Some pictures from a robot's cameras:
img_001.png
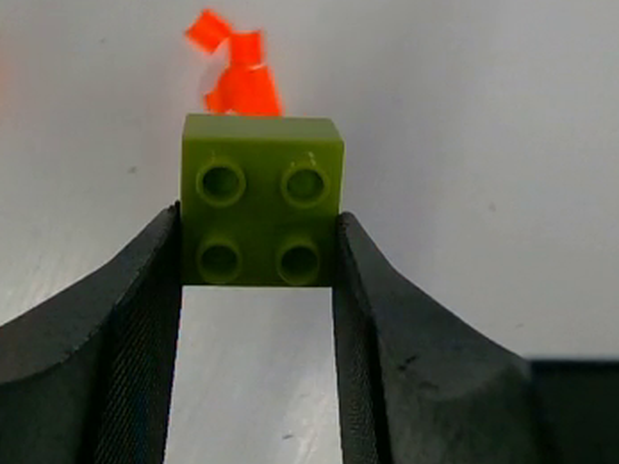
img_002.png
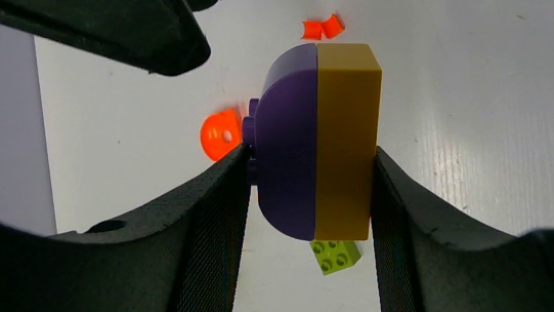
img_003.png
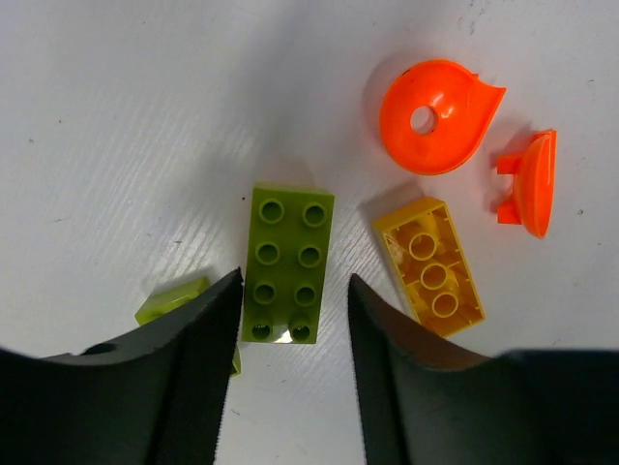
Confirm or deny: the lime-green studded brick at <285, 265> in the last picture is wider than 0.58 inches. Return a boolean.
True

